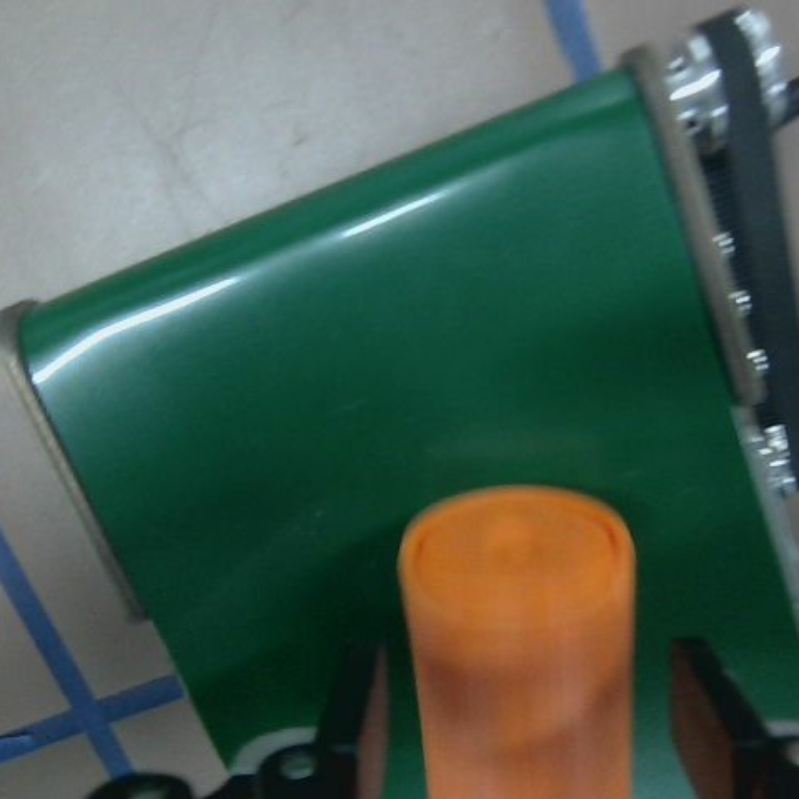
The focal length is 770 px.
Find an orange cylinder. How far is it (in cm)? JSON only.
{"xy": [516, 573], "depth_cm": 15.3}
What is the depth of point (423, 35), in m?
0.23
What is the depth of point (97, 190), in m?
0.24
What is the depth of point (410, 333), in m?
0.17
